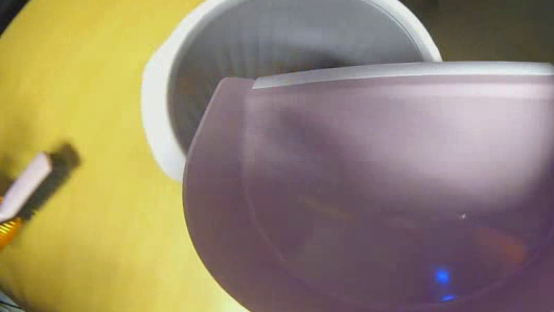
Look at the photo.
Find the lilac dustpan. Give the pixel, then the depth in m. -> (411, 192), 0.16 metres
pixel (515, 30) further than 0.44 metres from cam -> no
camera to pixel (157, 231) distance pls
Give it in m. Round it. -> 0.45 metres
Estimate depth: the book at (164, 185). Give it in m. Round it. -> not visible
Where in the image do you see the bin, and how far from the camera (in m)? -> (259, 34), 0.29 metres
